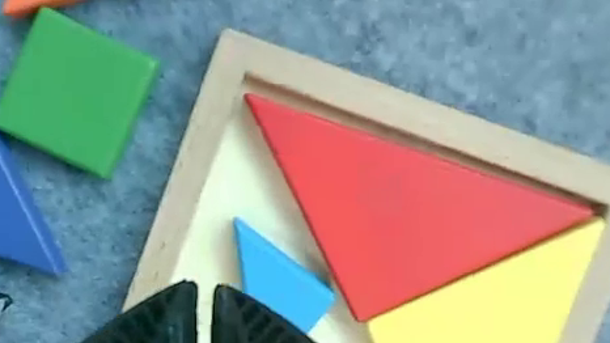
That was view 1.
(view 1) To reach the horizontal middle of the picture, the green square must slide right.
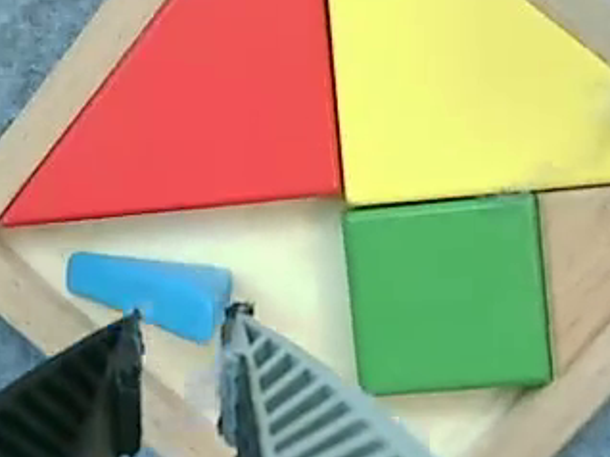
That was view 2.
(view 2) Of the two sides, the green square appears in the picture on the right.
